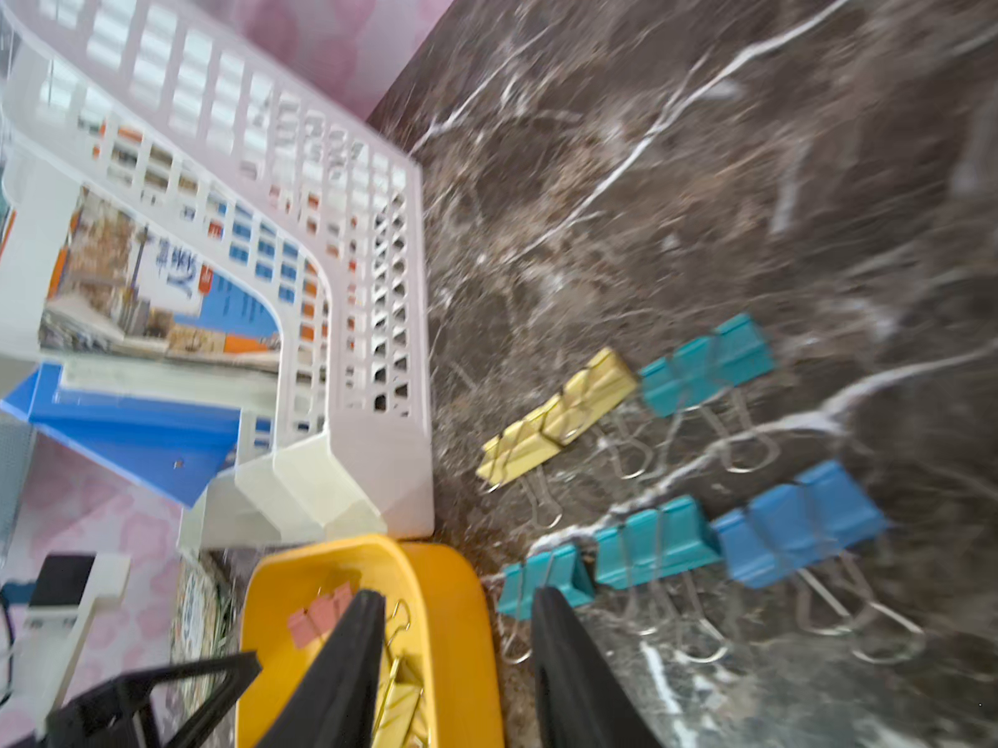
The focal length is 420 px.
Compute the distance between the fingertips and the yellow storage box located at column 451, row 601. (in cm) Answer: 15.3
